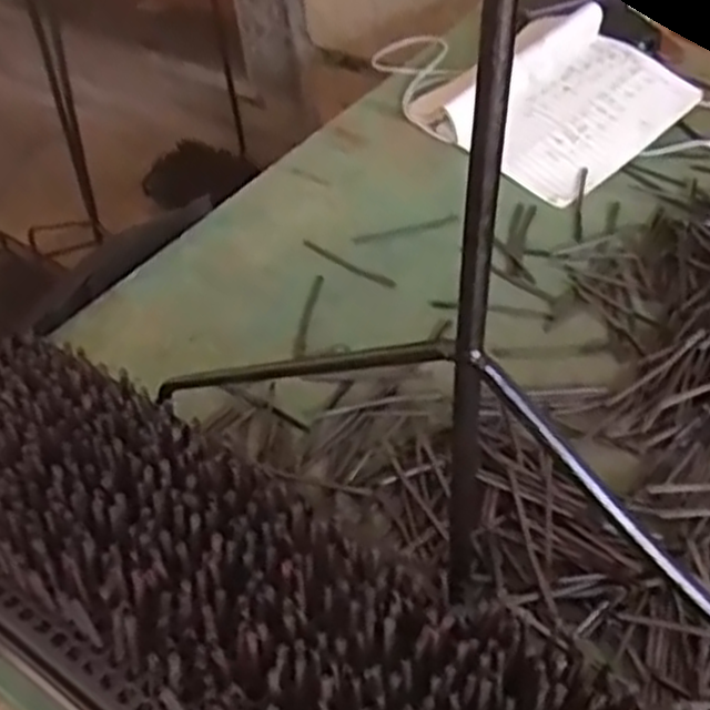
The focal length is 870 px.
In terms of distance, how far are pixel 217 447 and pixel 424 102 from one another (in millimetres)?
519

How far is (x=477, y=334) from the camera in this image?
0.310m

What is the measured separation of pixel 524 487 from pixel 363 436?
120 millimetres

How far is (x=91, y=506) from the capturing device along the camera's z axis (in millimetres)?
436

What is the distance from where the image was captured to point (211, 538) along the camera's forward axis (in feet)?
1.383

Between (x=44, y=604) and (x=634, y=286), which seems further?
(x=634, y=286)

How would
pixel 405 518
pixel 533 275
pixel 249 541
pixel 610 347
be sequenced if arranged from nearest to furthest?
pixel 249 541, pixel 405 518, pixel 610 347, pixel 533 275

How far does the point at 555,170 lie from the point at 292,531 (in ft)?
1.677

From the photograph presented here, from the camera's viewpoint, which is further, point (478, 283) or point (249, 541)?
point (249, 541)

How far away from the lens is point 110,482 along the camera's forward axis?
1.455 feet

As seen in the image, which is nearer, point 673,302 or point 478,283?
point 478,283

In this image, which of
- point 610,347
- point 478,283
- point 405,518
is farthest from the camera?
point 610,347

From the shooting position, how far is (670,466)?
57.4 centimetres

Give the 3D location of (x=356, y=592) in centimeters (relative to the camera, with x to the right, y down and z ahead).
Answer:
(0.1, 10.5, 38.9)

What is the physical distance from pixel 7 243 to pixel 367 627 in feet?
4.681

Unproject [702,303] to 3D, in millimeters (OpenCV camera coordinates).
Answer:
(266, -39, 663)

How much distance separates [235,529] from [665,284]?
434mm

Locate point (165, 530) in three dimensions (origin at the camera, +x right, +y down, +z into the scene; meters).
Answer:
(-0.091, 0.084, 0.422)

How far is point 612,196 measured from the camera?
784 millimetres

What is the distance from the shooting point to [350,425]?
0.616 metres

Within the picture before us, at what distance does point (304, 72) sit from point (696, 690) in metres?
1.443

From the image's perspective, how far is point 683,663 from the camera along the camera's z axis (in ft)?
1.523

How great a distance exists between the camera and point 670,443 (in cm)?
58.1
